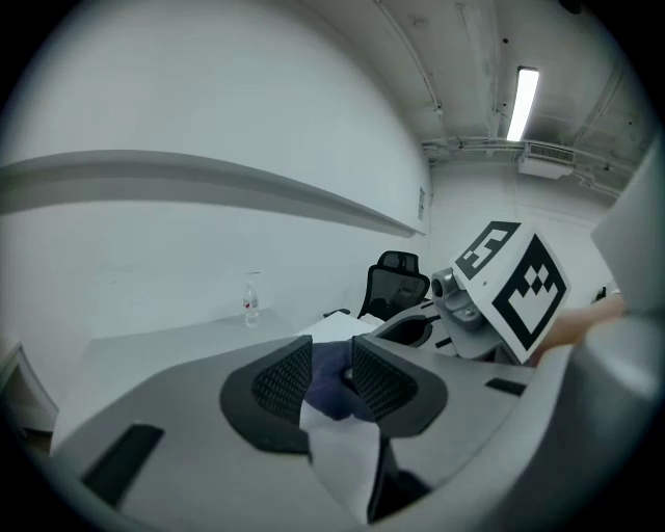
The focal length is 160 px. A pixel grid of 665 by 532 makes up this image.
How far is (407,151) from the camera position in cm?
169.6

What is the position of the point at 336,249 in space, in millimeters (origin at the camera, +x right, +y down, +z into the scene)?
(30, -111, 1233)

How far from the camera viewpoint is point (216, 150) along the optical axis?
429mm

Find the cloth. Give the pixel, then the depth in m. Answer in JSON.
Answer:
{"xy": [329, 389], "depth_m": 0.106}

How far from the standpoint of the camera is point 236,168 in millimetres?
553

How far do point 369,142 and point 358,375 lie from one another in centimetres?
148.6

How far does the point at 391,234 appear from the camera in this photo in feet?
6.352

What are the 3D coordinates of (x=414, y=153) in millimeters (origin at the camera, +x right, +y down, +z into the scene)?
(1200, -1629, 1871)

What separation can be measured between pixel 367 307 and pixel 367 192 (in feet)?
3.126

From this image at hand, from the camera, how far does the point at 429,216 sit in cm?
282.2

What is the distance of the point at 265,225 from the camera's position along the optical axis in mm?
800

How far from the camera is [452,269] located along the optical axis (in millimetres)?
120

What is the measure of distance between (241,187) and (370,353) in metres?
0.859

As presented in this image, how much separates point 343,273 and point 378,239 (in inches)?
26.09

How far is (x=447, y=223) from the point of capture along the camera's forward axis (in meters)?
2.685

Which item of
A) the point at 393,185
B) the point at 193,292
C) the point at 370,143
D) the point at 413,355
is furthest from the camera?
the point at 393,185

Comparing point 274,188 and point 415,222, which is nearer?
point 274,188

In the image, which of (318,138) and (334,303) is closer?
(318,138)
